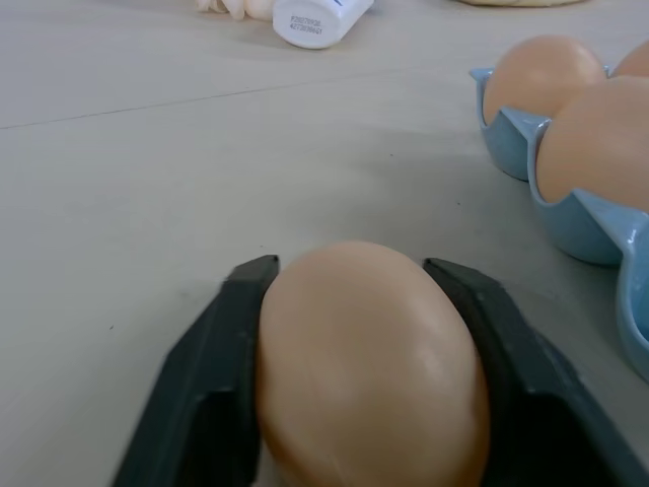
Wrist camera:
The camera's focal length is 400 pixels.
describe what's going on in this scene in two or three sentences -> a black gripper has its two fingers on either side of a brown egg above a pale, off-white surface. on the right there's a light blue holder with more brown eggs in it. at the top edge, part of a white container with small printed text on its end is visible, along with some cream-coloured items.
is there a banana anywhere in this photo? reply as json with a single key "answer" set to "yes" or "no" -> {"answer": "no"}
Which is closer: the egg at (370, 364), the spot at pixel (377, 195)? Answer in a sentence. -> Of the egg at (370, 364) and the spot at pixel (377, 195), the one in front from the camera's view is the egg at (370, 364).
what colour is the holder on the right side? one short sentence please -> the holder on the right is light blue.
